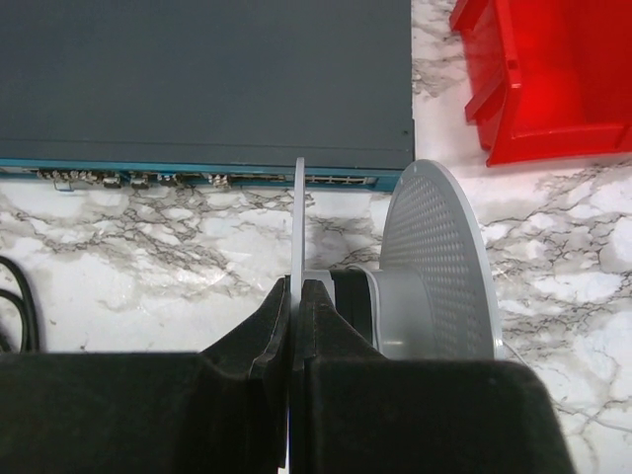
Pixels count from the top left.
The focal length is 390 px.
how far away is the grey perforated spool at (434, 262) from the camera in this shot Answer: Estimated at 17.5cm.
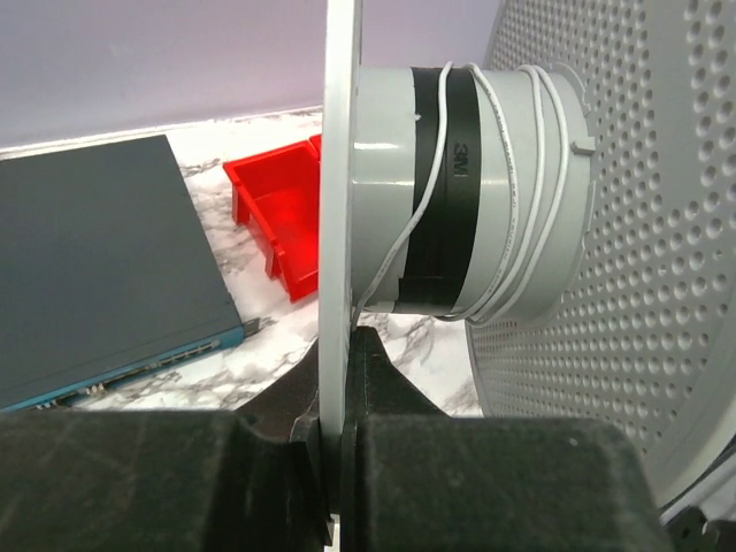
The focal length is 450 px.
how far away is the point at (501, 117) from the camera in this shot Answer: Estimated at 11.8cm.
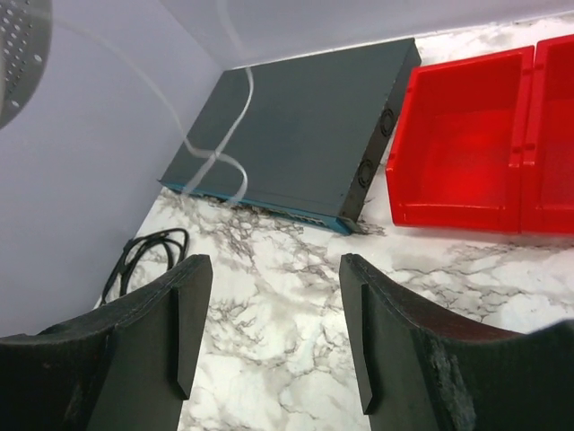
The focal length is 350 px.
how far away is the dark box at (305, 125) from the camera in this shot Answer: Estimated at 53.5cm.
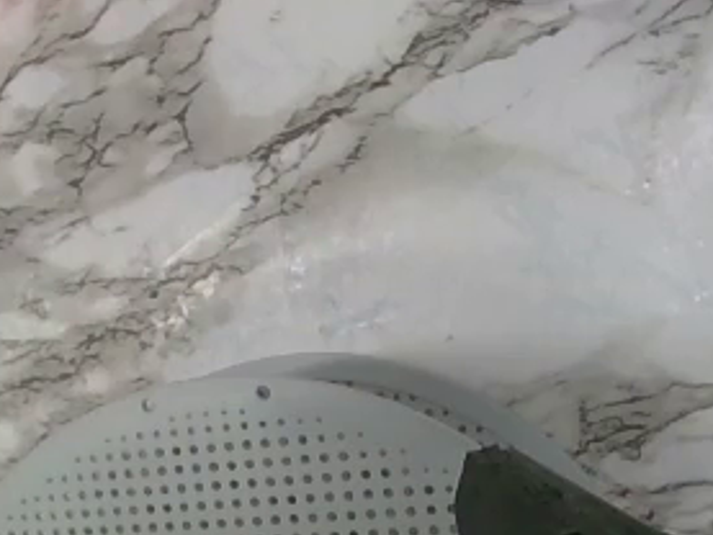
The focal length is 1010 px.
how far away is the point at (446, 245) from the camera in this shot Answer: Estimated at 29.4cm.
